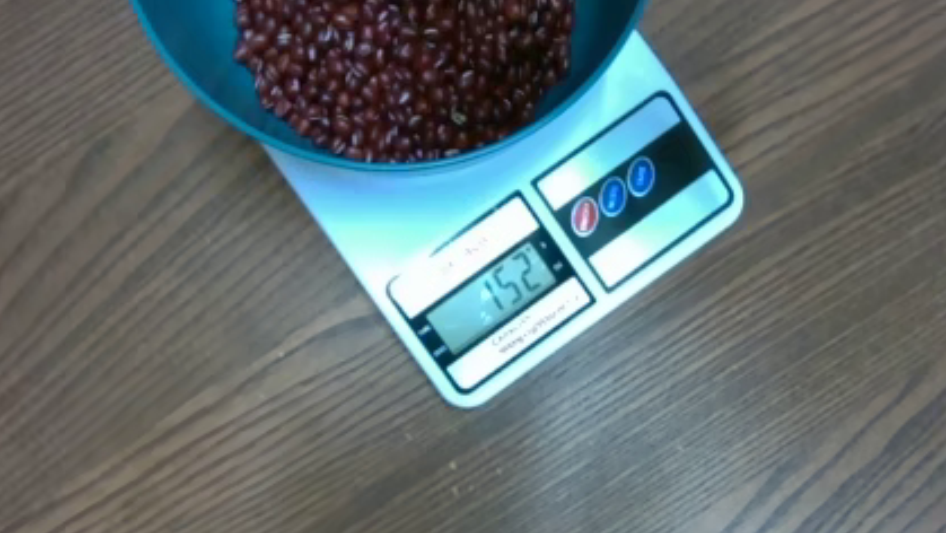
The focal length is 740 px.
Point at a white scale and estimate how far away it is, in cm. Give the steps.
Pixel: (495, 249)
Opposite edges: (363, 287), (665, 73)
Size in the image = √((665 − 363)² + (287 − 73)²) = 370 px
Actual size ≈ 15.2 cm
Distance = focal length × actual size / size in the image = 740 × 15.2 / 370 = 30.4 cm
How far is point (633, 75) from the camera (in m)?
0.302
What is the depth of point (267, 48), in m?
0.267
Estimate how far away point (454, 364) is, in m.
0.301
